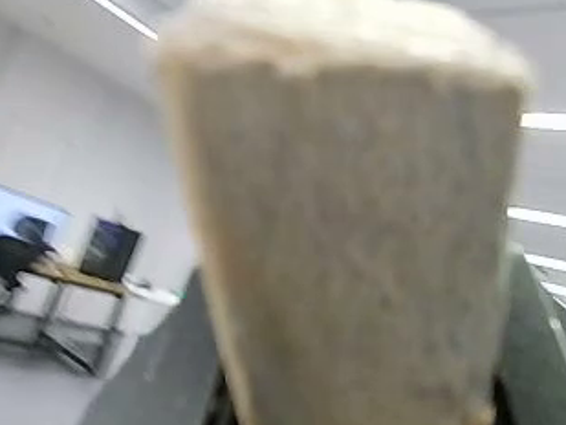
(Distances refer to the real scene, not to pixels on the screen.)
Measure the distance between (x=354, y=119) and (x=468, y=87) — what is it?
1.1 cm

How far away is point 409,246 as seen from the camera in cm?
5.2

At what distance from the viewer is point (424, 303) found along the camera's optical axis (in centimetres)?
5.4

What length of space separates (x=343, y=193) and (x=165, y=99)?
0.019 metres

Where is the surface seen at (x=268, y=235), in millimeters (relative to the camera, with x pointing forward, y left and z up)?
(52, 1, -2)

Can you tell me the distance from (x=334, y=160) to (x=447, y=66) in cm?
1.3

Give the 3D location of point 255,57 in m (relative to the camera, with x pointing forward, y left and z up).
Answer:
(0.049, 0.002, 0.014)

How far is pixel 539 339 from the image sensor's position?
0.194 feet

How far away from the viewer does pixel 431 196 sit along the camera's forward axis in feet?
0.167

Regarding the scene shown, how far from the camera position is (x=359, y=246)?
0.171ft

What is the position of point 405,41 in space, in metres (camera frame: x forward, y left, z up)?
(0.050, -0.011, 0.016)

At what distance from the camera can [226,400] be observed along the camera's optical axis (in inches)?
2.28

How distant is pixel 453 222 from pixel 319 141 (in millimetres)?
15

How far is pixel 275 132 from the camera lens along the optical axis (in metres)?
0.050

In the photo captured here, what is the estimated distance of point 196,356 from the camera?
62mm

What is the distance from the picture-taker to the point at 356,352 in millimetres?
55

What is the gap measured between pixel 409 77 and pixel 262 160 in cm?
1.5
